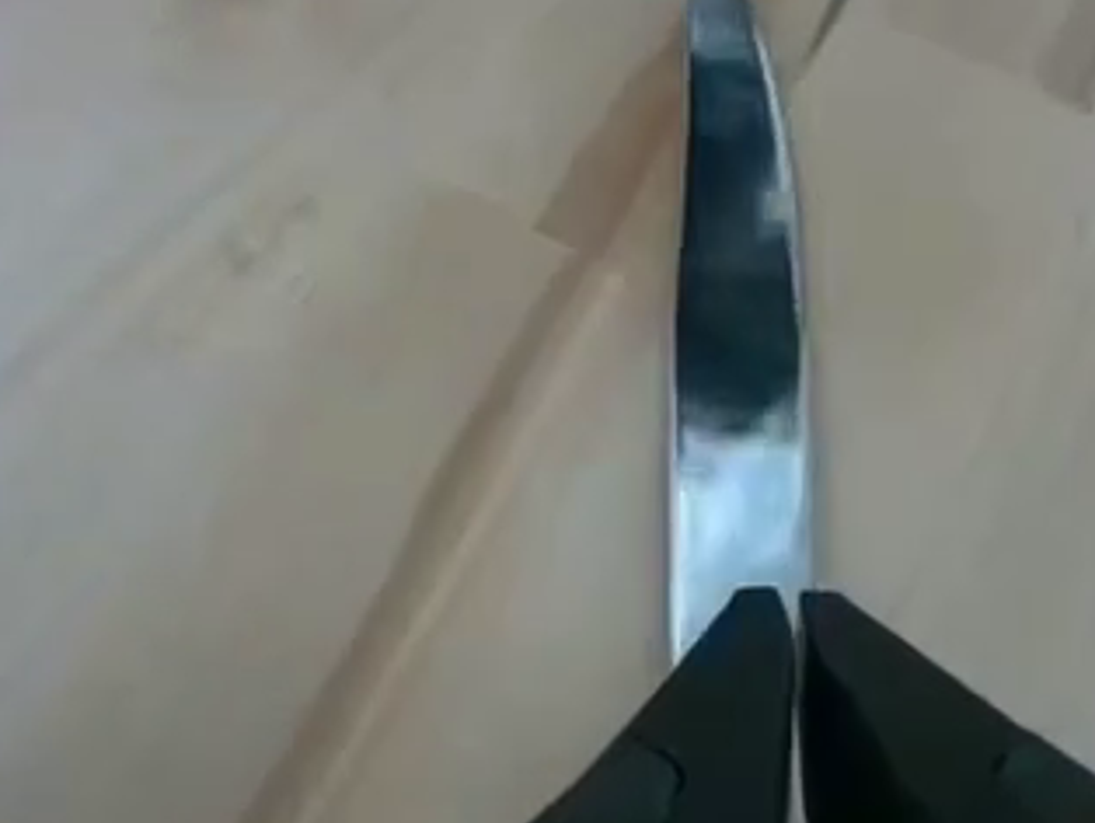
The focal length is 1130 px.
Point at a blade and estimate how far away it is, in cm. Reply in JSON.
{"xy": [737, 326], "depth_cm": 15.6}
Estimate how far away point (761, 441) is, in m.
0.15
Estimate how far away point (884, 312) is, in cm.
16.2
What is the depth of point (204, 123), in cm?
15.8
